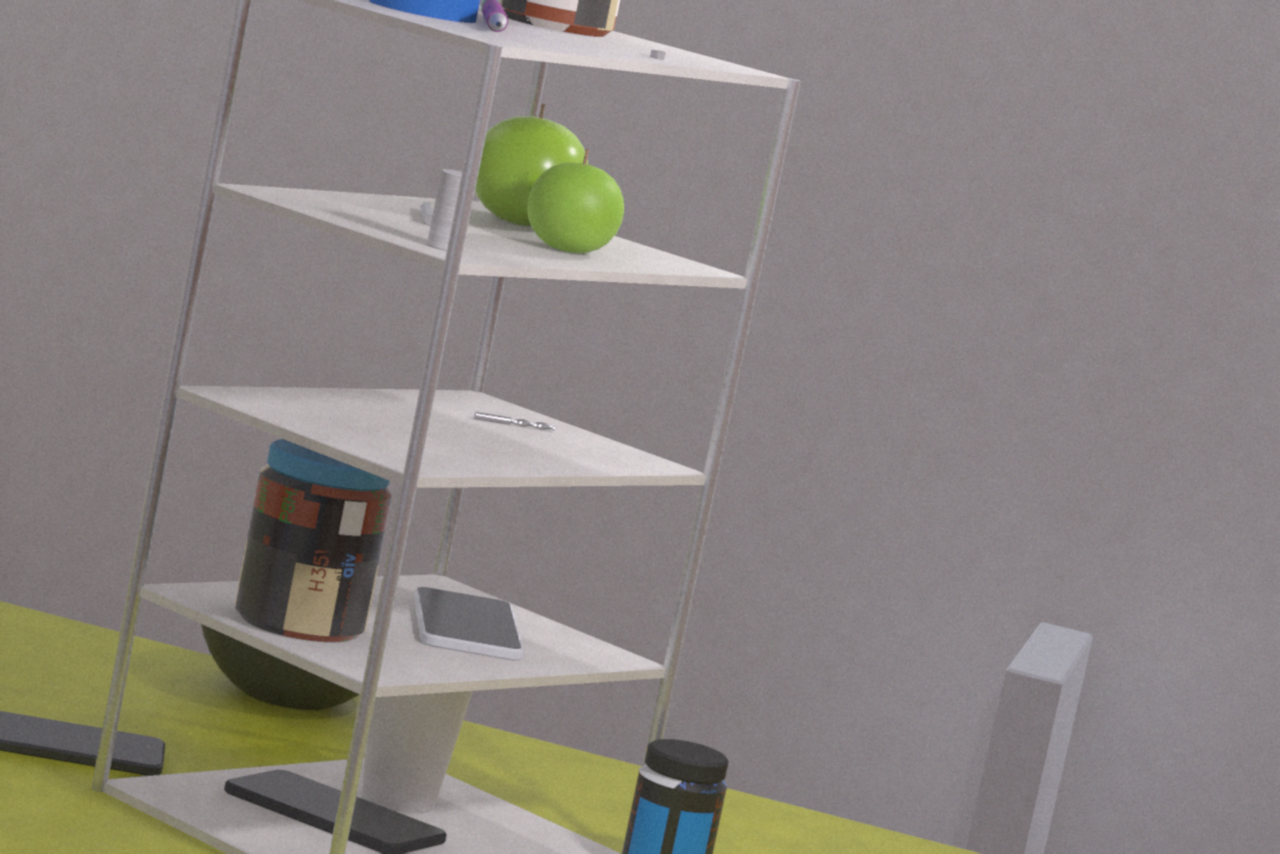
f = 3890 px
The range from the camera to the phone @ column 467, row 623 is two hundred sixty-seven centimetres.
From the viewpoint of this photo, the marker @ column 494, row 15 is two hundred fifty centimetres away.
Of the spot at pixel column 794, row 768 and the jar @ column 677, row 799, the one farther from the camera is the spot at pixel column 794, row 768.
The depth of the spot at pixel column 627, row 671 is two hundred sixty-six centimetres.
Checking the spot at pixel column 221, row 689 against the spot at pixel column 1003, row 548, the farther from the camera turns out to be the spot at pixel column 1003, row 548.
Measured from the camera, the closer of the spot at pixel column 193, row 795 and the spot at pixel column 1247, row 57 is the spot at pixel column 193, row 795.
